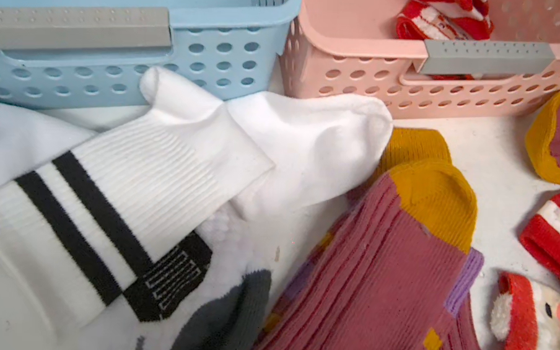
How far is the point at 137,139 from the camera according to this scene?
0.755 ft

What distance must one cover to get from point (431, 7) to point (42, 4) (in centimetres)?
28.8

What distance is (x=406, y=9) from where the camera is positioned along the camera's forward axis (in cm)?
33.0

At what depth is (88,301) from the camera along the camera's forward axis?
0.201 meters

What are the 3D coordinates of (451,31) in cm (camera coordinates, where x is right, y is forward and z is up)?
(13.6, 31.9, 10.7)

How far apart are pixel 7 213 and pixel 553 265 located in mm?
304

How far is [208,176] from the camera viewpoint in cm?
22.5

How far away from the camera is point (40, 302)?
0.615 ft

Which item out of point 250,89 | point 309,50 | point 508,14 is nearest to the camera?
point 309,50

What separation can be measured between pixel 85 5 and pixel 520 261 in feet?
1.084

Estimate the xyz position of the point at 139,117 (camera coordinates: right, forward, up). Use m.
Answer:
(-0.086, 0.260, 0.034)

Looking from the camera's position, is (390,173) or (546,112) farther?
(546,112)

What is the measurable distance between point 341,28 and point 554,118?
0.536 feet

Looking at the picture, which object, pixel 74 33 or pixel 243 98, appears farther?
pixel 243 98

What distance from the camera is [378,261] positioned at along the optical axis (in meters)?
0.221

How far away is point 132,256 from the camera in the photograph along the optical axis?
0.699 feet

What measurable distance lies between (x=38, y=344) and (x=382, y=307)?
6.48 inches

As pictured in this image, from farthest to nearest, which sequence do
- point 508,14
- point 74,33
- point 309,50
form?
point 508,14
point 309,50
point 74,33

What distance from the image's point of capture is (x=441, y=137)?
28.2cm

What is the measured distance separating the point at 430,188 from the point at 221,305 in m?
0.128

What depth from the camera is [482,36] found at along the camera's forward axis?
0.307 m

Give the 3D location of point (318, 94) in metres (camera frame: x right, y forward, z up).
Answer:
(0.023, 0.247, 0.046)
